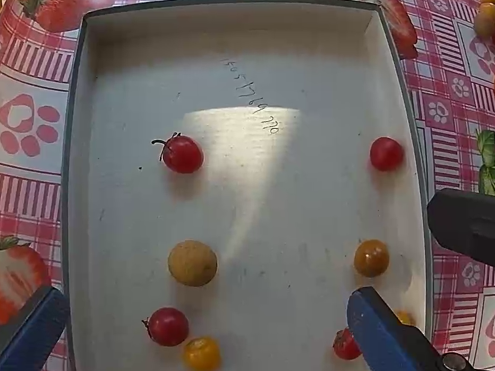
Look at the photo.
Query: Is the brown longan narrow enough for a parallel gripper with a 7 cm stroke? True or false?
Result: true
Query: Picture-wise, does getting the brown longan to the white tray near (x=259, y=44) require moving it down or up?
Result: up
